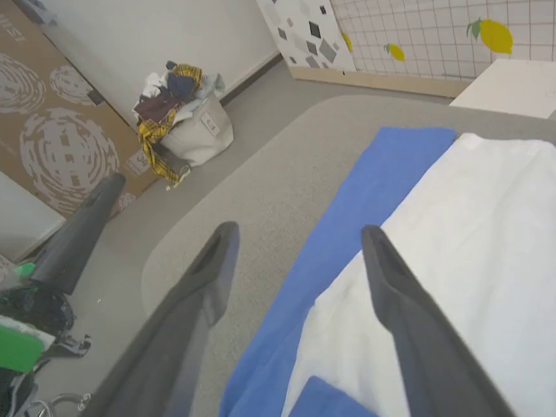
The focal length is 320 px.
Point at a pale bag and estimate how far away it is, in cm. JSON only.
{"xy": [193, 129], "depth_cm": 156.3}
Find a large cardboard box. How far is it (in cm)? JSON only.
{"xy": [0, 102], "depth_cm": 132.9}
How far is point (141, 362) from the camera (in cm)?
6.3
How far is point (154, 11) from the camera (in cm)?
170.0
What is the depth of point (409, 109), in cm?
47.7
